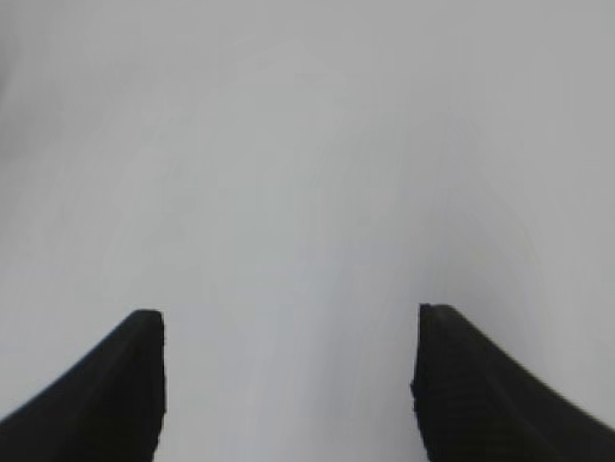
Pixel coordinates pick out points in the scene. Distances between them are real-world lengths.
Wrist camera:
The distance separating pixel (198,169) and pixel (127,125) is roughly 2.9 in.
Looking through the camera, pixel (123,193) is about 17.2 in away.
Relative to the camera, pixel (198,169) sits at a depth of 17.4 in.
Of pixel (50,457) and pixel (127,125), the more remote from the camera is pixel (127,125).
